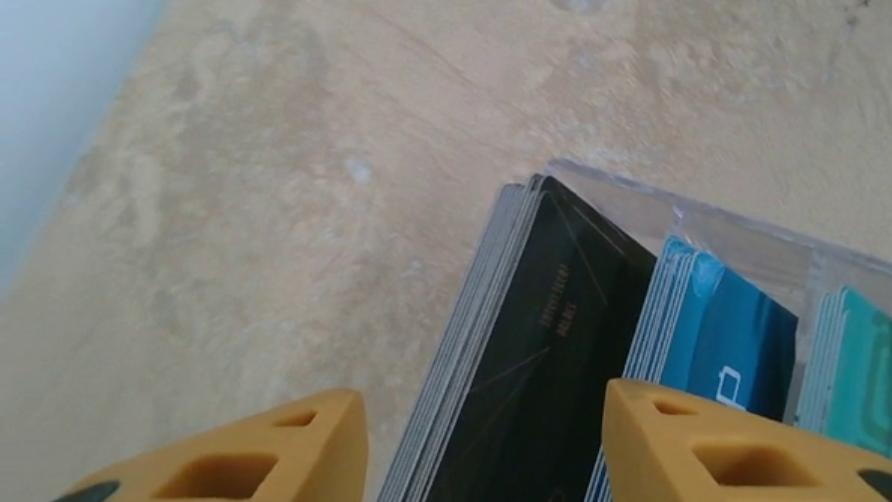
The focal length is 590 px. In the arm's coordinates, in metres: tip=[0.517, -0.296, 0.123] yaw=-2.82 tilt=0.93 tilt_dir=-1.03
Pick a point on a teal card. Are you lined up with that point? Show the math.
Teal card: at (889, 399)
Where the gripper would land if it went straight down: (525, 422)
Offset right in the image ≈ 0.079 m
Offset up in the image ≈ 0.005 m
Image right, in the arm's axes = (cos(yaw), sin(yaw)) = (cos(-2.82), sin(-2.82)) = (-0.949, -0.316)
Image up, in the arm's axes = (-sin(yaw), cos(yaw)) = (0.316, -0.949)
Move = offset right × image right + offset up × image up = 0.079 × (-0.949, -0.316) + 0.005 × (0.316, -0.949) = (-0.073, -0.030) m
Target = tip + move = (0.517, -0.296) + (-0.073, -0.030) = (0.444, -0.326) m
Length of the move = √((-0.073)² + (-0.030)²) = 0.079 m
Lined up (within 0.02 m)? 0.079 ≥ 0.02, so no
